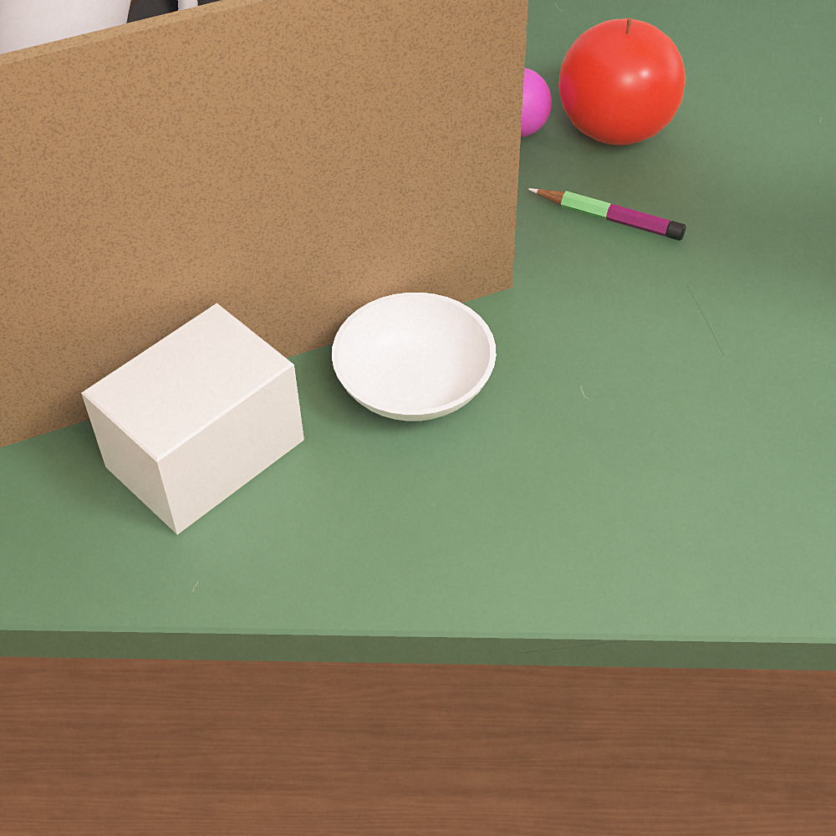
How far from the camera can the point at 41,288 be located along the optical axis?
0.62m

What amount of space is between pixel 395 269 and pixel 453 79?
117 millimetres

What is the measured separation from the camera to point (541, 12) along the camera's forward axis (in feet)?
3.03

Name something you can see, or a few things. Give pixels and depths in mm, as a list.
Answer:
- bowl (414, 355): 717 mm
- pencil (615, 213): 780 mm

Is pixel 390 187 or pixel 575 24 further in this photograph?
pixel 575 24

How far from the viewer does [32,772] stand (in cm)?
148.5

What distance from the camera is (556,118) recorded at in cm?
85.0

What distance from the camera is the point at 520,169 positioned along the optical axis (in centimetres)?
81.9

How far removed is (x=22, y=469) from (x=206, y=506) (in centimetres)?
10.2

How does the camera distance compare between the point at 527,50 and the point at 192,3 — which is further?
the point at 527,50

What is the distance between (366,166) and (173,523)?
0.20 metres

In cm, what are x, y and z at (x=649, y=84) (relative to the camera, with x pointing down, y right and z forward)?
(-19.6, 13.6, 78.0)

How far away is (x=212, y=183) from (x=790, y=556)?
1.072 feet

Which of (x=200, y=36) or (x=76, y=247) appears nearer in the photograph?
(x=200, y=36)

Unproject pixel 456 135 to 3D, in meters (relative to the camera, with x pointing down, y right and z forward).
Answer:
(-0.139, 0.019, 0.652)

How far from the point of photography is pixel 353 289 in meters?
0.70

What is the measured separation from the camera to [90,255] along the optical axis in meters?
0.62

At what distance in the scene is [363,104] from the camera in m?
0.62
